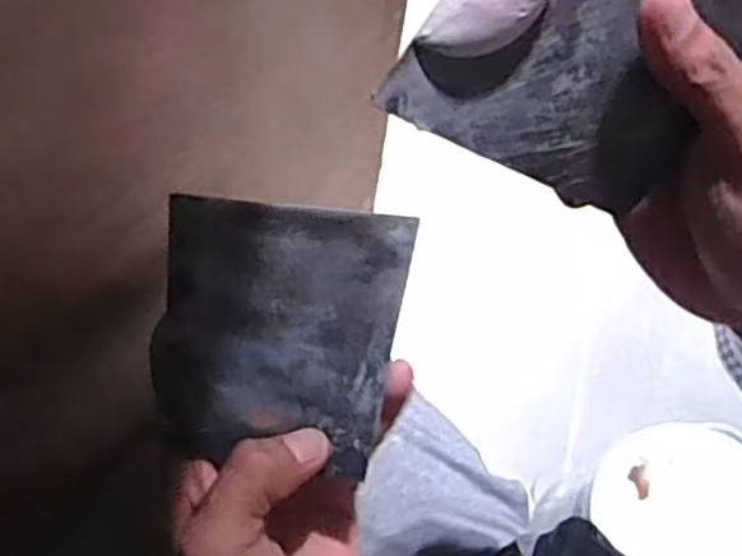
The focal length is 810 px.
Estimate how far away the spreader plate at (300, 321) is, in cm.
30.9
